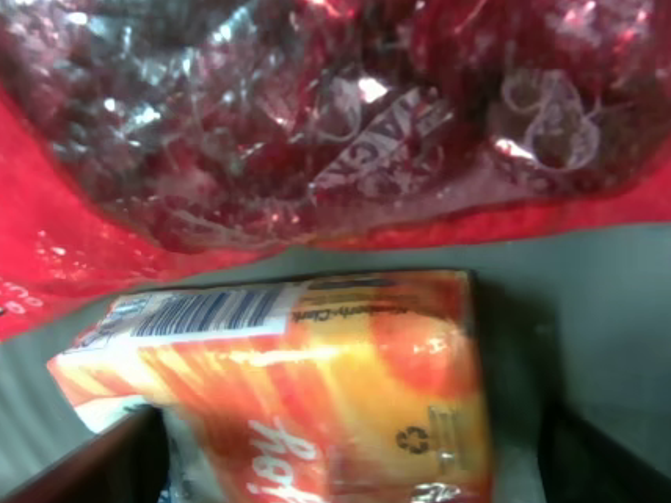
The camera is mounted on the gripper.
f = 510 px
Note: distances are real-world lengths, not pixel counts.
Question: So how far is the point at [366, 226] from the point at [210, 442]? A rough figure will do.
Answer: Measured in 3D, the distance from the point at [366, 226] to the point at [210, 442] is 2 inches.

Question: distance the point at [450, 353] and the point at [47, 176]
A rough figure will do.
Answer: The estimated distance from the point at [47, 176] to the point at [450, 353] is 2 inches.

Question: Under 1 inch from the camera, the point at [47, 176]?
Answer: No

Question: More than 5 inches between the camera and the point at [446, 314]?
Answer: No

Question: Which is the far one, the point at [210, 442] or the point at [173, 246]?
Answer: Comparing how far the point at [210, 442] and the point at [173, 246] are from the camera, the farther is the point at [210, 442].

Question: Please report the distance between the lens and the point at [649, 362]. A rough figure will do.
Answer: Looking through the camera, the point at [649, 362] is about 3 inches away.

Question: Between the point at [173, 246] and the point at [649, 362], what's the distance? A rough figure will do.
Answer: The vector from the point at [173, 246] to the point at [649, 362] has a length of 3 inches.

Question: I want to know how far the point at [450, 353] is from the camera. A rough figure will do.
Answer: From where the picture was taken, the point at [450, 353] is about 3 inches away.

